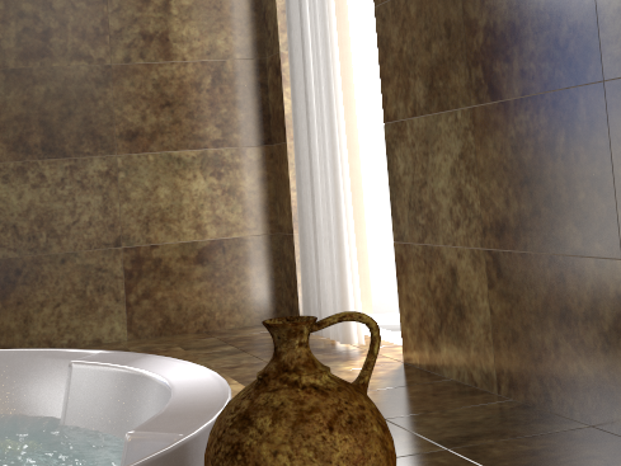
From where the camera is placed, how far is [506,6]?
254cm

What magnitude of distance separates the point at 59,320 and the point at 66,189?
1.61ft

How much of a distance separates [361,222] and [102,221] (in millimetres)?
1000

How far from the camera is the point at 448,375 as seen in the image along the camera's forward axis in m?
3.06

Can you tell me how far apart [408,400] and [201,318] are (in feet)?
5.64

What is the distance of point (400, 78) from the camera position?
3162 mm

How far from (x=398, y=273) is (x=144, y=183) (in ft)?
4.49

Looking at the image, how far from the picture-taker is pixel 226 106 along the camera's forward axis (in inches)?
173

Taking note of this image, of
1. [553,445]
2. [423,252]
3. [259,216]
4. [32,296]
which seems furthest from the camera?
[259,216]

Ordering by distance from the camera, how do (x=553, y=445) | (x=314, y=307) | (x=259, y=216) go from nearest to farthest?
(x=553, y=445) → (x=314, y=307) → (x=259, y=216)

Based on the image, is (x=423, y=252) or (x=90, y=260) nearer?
(x=423, y=252)

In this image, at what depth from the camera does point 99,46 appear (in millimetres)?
4230

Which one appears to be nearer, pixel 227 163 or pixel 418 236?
pixel 418 236

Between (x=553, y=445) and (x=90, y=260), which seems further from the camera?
(x=90, y=260)

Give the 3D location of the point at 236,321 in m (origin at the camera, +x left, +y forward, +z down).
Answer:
(0.29, 4.43, 0.34)

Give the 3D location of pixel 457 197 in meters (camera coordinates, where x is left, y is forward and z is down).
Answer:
(-0.38, 2.89, -0.10)

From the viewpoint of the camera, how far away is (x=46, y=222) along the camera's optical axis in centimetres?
419

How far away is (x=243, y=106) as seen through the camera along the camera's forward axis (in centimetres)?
441

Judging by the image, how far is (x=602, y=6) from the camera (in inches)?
85.6

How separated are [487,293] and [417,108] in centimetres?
59

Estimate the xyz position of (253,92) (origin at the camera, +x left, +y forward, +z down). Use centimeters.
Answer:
(23, 443, -57)

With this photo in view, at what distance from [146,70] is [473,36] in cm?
191

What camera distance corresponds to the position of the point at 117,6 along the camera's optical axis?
167 inches
